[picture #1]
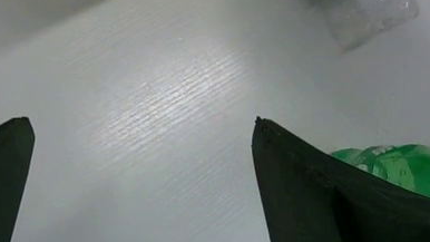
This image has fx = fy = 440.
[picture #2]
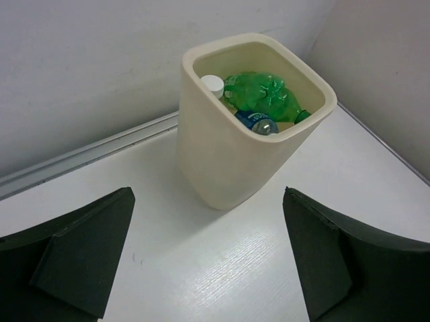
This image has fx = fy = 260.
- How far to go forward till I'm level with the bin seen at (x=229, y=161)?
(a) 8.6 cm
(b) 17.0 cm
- b
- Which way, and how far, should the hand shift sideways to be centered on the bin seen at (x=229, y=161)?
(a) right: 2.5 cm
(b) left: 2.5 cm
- a
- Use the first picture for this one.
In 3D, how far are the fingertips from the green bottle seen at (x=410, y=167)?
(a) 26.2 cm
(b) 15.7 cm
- a
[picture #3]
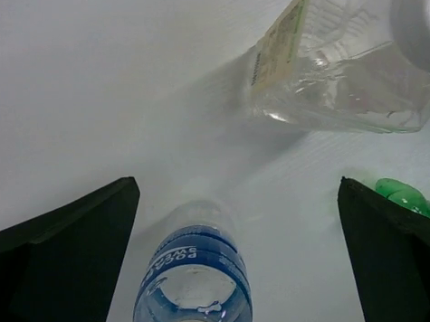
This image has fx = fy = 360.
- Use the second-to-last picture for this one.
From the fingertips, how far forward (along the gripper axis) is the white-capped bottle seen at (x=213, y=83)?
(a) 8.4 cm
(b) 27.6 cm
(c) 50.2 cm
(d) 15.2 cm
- b
